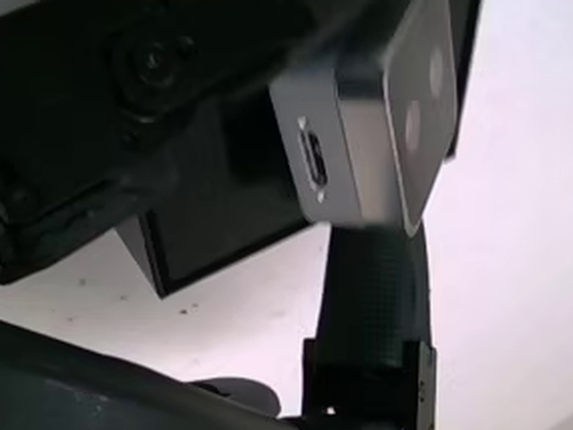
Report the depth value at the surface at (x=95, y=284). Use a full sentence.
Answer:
In this image, the depth of the surface at (x=95, y=284) is roughly 22.9 centimetres.
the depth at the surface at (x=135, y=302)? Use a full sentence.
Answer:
Along the camera's viewing axis, the surface at (x=135, y=302) is 24.4 centimetres out.
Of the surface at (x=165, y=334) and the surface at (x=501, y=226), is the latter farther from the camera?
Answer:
yep
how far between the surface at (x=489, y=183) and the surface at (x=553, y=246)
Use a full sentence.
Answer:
Taking depth into account, the surface at (x=489, y=183) and the surface at (x=553, y=246) are 9.5 centimetres apart.
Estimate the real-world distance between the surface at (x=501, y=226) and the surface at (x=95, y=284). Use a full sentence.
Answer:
Going straight from the surface at (x=501, y=226) to the surface at (x=95, y=284) covers 18.6 centimetres.
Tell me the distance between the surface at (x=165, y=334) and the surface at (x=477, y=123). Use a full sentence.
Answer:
The direct distance between the surface at (x=165, y=334) and the surface at (x=477, y=123) works out to 12.9 centimetres.
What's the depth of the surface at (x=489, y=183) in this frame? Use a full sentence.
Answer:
The z-distance from the camera to the surface at (x=489, y=183) is 31.1 centimetres.
